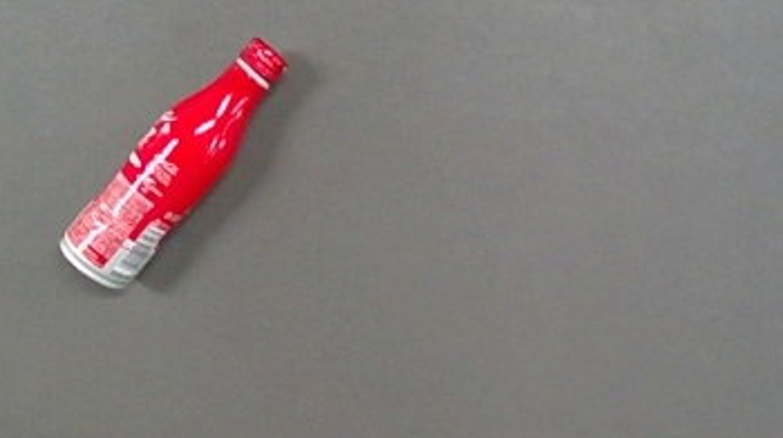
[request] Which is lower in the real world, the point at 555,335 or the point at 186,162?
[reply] The point at 555,335
